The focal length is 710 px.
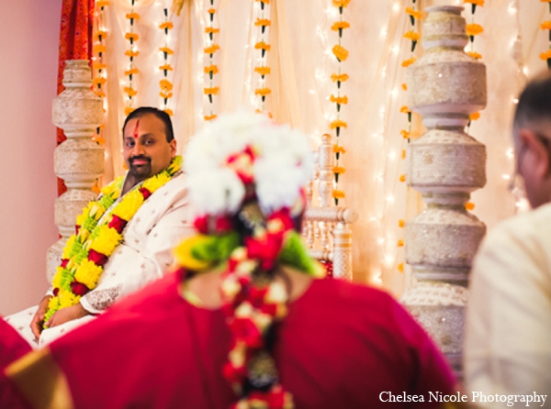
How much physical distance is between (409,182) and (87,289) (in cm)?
153

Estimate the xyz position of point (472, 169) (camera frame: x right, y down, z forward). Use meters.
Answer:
(0.77, -0.14, 2.79)

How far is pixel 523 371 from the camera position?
1.23 m

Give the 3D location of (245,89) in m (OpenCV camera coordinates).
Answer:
(-0.18, -0.69, 4.25)

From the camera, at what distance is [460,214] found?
2.83 meters

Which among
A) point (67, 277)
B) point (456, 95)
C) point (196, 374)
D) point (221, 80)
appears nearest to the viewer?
point (196, 374)

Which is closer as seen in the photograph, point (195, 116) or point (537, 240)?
point (537, 240)

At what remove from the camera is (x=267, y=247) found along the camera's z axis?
127cm

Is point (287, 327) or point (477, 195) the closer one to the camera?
point (287, 327)

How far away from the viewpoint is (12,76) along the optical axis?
16.9 feet

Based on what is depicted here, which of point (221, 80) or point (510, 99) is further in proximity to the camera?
point (221, 80)

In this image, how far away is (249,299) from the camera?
1270 mm

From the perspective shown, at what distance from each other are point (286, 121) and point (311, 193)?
51 cm

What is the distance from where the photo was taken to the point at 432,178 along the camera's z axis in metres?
2.79

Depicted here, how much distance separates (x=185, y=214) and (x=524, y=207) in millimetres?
1493

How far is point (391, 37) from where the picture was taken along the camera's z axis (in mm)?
3537

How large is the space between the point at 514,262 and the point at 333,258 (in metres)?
2.24

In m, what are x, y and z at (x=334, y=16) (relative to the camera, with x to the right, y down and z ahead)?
(0.31, -0.99, 3.74)

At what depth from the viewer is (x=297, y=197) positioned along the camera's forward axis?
1.33 meters

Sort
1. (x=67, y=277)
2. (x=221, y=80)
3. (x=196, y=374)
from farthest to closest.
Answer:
(x=221, y=80)
(x=67, y=277)
(x=196, y=374)

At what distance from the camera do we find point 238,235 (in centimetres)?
133

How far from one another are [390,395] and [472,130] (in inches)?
87.3

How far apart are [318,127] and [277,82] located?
420 mm
